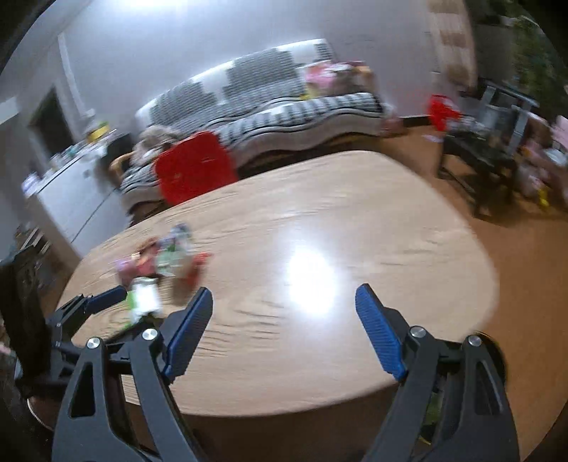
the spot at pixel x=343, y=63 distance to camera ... 95 cm
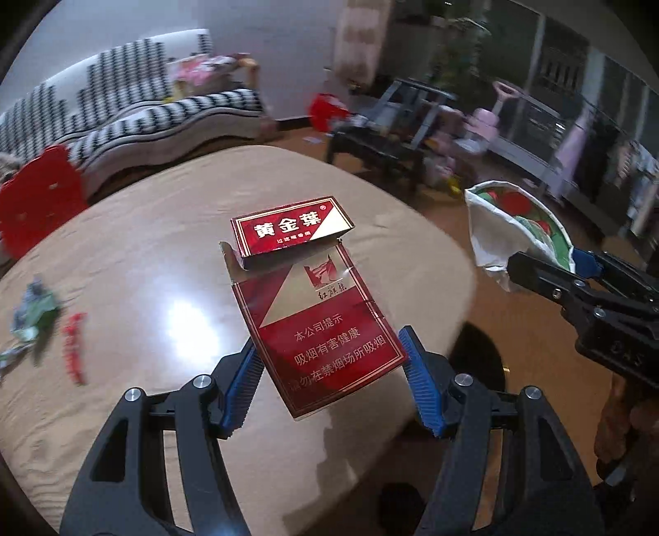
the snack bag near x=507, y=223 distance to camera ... 12 cm
